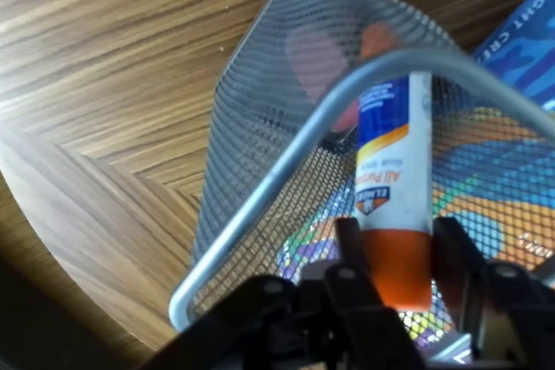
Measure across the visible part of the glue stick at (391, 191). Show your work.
Physical size: about 2.6 cm
Opposite edges: (354, 191), (431, 192)
Size in pixels = sqrt((431 - 354)^2 + (192 - 191)^2) = 77 px
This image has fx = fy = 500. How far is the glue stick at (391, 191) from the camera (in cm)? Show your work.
Distance from the camera = focal length * physical size / size in pixels = 500 * 2.6 / 77 = 16.9 cm
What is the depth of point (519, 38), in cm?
18.4
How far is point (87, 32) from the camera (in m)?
0.201
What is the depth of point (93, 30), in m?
0.200
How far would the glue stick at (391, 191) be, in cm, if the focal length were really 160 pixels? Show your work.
Distance from the camera = focal length * physical size / size in pixels = 160 * 2.6 / 77 = 5.4 cm
